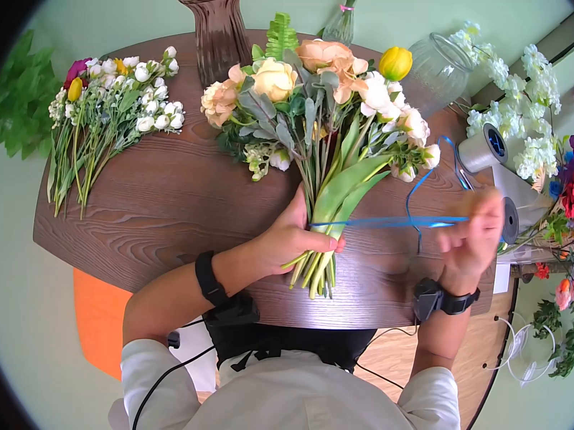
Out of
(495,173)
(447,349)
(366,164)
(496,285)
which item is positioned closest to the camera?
(366,164)

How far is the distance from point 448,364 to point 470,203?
0.296 metres

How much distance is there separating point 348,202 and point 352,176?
1.68 inches

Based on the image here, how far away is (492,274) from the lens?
32.5 cm

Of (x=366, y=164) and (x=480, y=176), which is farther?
(x=480, y=176)

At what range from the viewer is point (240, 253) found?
9.93 inches

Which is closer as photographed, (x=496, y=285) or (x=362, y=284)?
(x=362, y=284)

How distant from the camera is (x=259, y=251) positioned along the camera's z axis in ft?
0.815

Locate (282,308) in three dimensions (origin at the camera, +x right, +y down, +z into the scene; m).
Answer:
(-0.009, 0.136, 0.300)

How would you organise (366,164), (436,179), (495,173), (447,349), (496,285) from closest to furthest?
(366,164)
(447,349)
(436,179)
(495,173)
(496,285)

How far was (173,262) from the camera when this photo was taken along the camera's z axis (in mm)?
297

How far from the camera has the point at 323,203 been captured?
0.245 metres

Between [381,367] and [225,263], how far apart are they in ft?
3.976

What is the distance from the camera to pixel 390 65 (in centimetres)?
18.4

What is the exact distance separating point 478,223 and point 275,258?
8.39 inches

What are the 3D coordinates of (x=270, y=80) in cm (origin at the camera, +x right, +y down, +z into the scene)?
(-1.8, -12.5, 17.9)

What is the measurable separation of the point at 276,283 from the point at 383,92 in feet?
0.910

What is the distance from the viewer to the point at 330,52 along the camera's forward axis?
0.565 ft

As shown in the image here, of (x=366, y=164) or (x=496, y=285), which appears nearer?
(x=366, y=164)

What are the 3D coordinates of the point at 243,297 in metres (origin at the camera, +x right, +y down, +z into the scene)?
(-0.057, 0.105, 0.266)

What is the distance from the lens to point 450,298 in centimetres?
22.0

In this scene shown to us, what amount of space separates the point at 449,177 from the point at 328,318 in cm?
35.4

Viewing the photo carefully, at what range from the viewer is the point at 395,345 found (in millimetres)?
961
